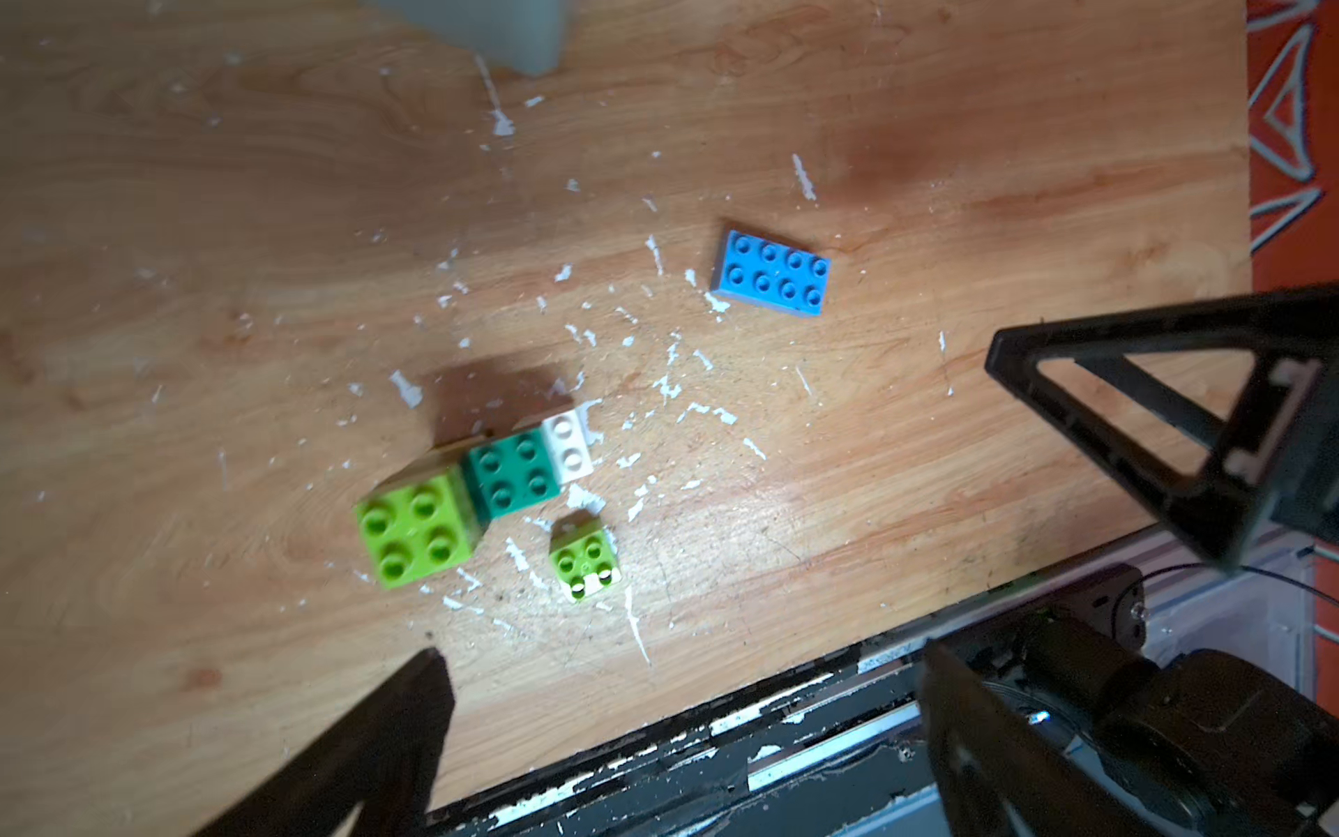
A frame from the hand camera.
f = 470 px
**Question:** Which side of the image would the blue brick at column 769, row 274 move toward on its way to the lime brick at column 420, row 530, the left or the right? Answer in JSON.
**Answer:** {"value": "left"}

**Question:** From the camera's point of view, does the lime brick at column 420, row 530 need to move closer or farther to get to the blue brick at column 769, row 274? Answer in JSON.
**Answer:** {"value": "farther"}

**Question:** Within the camera frame, is the lime brick at column 420, row 530 situated up or down from the blue brick at column 769, row 274? Answer in JSON.
**Answer:** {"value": "down"}

